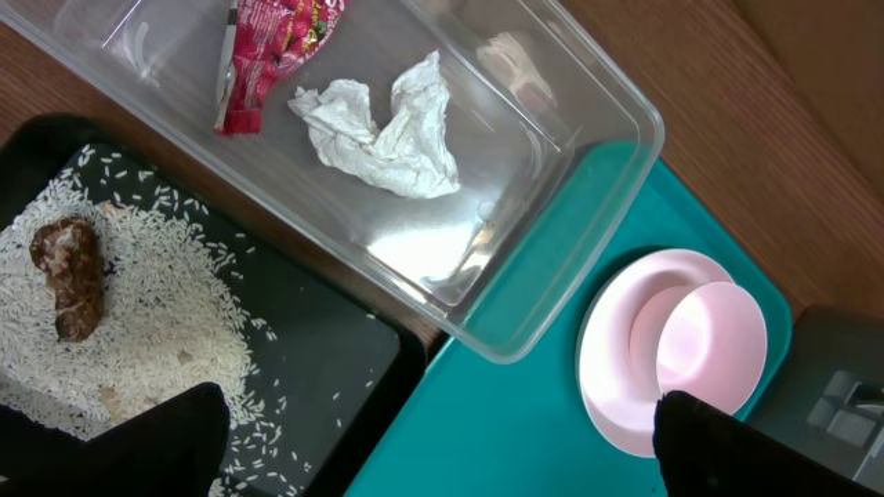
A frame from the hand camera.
How far does the black tray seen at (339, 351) sit to either side of the jaws?
[1] right by 77 mm
[2] left by 77 mm
2
How far is the red wrapper from the end effector fingertips?
[1] 269 mm
[2] 528 mm
1
How far forward, along the gripper's axis, is the black tray from the tips of the jaws?
[1] 381 mm
[2] 191 mm
[3] 760 mm
2
